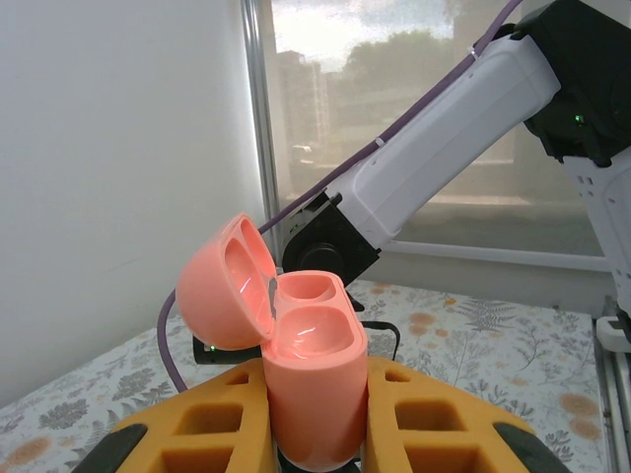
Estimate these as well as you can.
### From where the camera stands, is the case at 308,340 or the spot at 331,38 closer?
The case at 308,340

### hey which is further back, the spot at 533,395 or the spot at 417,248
The spot at 417,248

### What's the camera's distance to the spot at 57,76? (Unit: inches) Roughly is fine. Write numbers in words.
Twenty-four inches

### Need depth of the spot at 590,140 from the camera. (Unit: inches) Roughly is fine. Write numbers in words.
Eleven inches

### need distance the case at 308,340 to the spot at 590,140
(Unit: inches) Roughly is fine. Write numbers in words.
Twelve inches

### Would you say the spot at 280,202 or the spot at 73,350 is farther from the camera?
The spot at 280,202

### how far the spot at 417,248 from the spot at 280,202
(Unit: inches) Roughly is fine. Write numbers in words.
Fifteen inches

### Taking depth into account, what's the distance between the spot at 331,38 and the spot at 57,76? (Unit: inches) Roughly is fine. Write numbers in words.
Twenty-one inches

